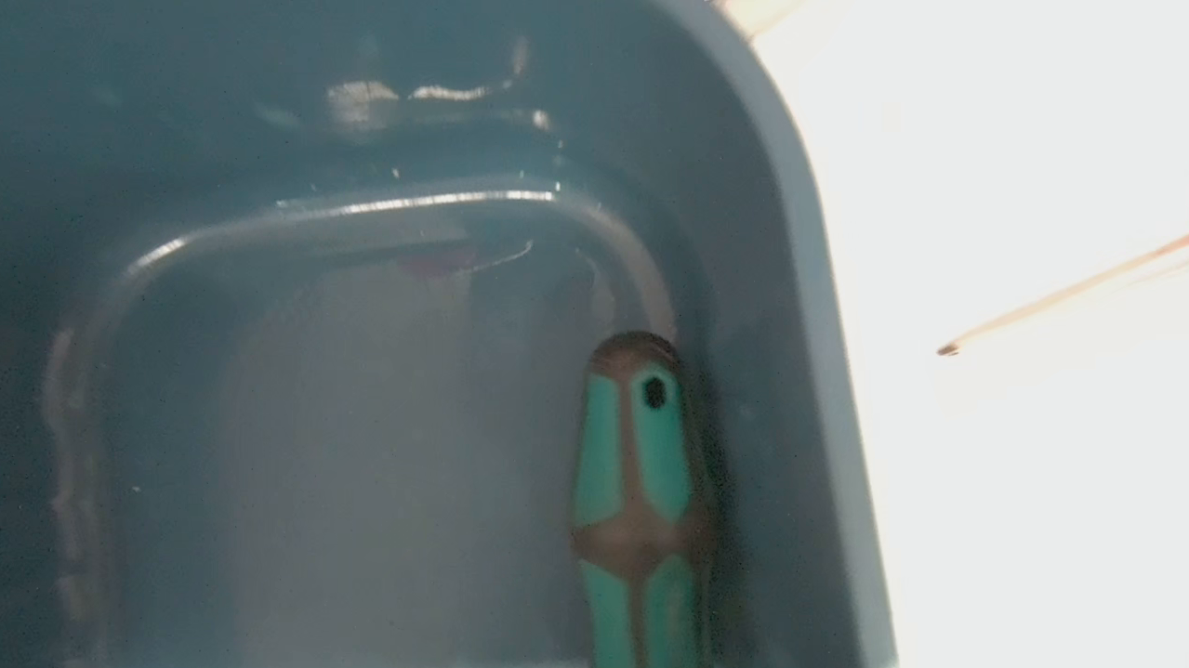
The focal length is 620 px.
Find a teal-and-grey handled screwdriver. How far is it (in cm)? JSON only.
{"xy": [644, 524], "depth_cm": 11.3}
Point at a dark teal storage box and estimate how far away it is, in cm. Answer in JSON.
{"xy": [173, 233], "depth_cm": 13.8}
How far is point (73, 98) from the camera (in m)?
0.100
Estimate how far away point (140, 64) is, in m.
0.097
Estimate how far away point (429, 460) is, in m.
0.143
